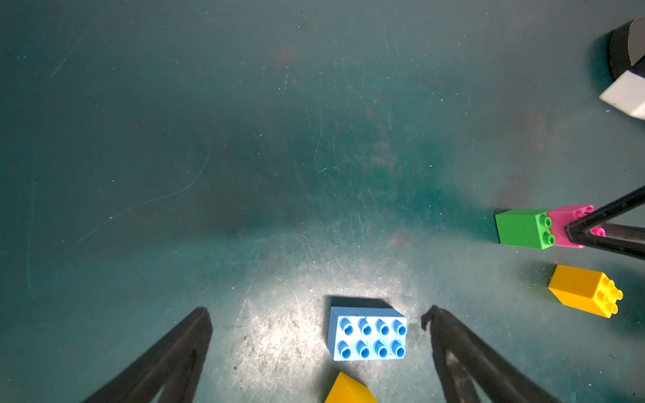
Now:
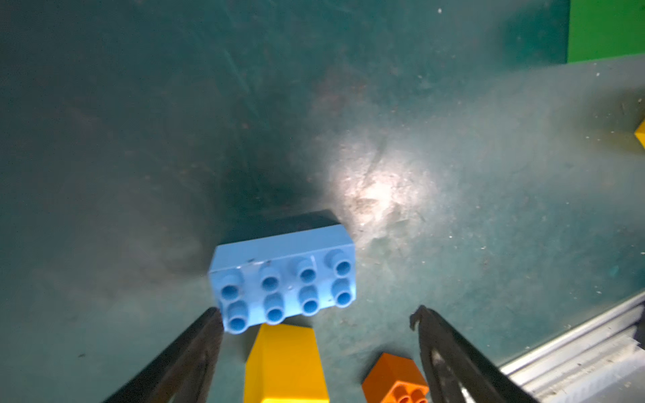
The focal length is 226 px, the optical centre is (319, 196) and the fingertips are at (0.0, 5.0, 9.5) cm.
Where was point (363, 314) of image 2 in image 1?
[400, 385]
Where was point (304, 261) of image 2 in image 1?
[382, 321]
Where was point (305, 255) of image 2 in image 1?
[383, 318]
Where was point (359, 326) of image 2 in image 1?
[397, 396]
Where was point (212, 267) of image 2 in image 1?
[332, 316]
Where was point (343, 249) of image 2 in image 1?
[401, 319]
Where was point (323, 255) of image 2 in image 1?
[391, 320]
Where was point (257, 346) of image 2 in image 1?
[337, 385]
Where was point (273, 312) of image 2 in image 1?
[364, 351]
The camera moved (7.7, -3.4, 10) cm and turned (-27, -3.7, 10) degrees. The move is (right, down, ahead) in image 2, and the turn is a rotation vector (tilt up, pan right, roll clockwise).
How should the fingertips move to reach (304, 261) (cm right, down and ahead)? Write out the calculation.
In image 1: (382, 321)
Lens distortion: small
With the camera's turn undone = (382, 321) rotated by (27, 3.7, -10) degrees = (400, 193)
Parallax in x = 400 - 304 = 96 px
Pixels from centre = 400 - 319 = 81 px
Depth = (focal length * move right - pixels from centre * move ahead) / parallax = (226 * 7.7 - 81 * 10) / 96 = (1740.2 - 810) / 96 = 930.2 / 96 = 9.7 cm
Right of the camera: about -0.6 cm
Down from the camera: about 2.6 cm
Offset = (right, down, depth) - fingertips = (-0.6, 2.6, 9.7) - (0.0, 5.0, 9.5) = (-0.6, -2.4, 0.2) cm
Would the fingertips close on that exact spot? no
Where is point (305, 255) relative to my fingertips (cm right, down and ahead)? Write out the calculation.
In image 1: (383, 318)
Lens distortion: small
With the camera's turn undone = (383, 318) rotated by (27, 3.7, -10) degrees = (401, 190)
Parallax in x = 401 - 305 = 96 px
Pixels from centre = 401 - 319 = 82 px
Depth = (focal length * move right - pixels from centre * move ahead) / parallax = (226 * 7.7 - 82 * 10) / 96 = (1740.2 - 820) / 96 = 920.2 / 96 = 9.6 cm
Right of the camera: about -0.6 cm
Down from the camera: about 2.3 cm
Offset = (right, down, depth) - fingertips = (-0.6, 2.3, 9.6) - (0.0, 5.0, 9.5) = (-0.6, -2.7, 0.1) cm
Would the fingertips close on that exact spot? no
